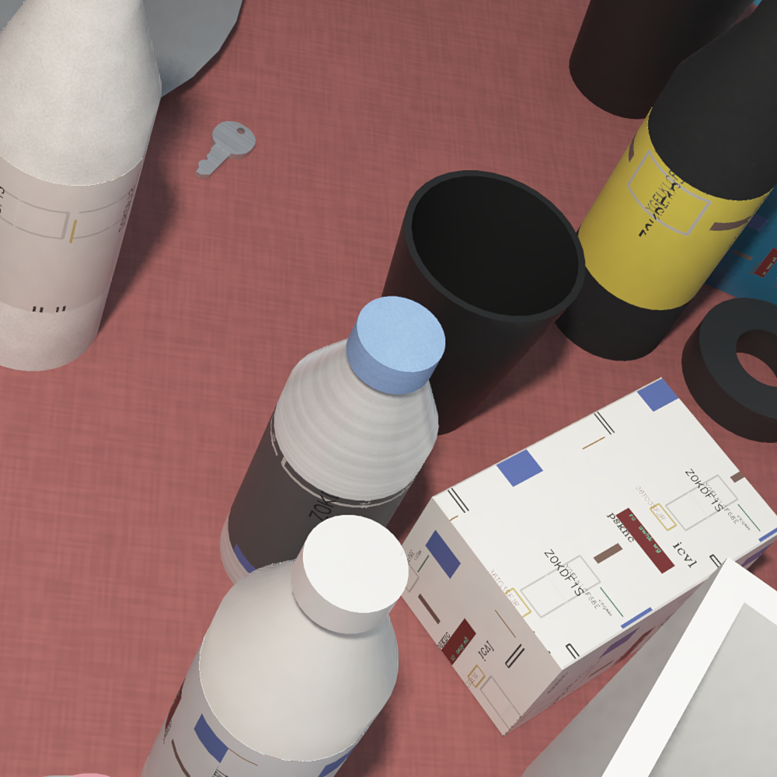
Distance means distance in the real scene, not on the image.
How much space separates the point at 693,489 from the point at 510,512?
0.08 m

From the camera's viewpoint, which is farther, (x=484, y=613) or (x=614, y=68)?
(x=614, y=68)

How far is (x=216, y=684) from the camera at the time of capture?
48.8cm

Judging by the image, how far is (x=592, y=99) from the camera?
85.8 cm

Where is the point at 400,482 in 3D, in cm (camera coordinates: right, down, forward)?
(0.4, 3.2, 57.3)

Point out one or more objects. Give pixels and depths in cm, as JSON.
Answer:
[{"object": "bottle", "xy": [339, 437], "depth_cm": 55.5}, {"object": "cup", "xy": [489, 270], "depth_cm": 69.9}]

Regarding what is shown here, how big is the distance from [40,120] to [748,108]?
270mm

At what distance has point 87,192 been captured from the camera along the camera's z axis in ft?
1.92

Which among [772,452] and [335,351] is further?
[772,452]

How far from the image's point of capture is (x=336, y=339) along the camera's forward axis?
0.72 meters

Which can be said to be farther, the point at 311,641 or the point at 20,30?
the point at 20,30

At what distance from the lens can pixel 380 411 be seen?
54.9cm

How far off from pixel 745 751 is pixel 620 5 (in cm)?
40.4

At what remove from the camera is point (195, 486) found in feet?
2.17

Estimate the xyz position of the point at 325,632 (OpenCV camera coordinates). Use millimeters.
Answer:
(-17, 68, 463)

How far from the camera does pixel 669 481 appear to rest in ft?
2.14

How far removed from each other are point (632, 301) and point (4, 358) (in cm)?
26.9

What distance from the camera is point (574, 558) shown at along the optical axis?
620mm
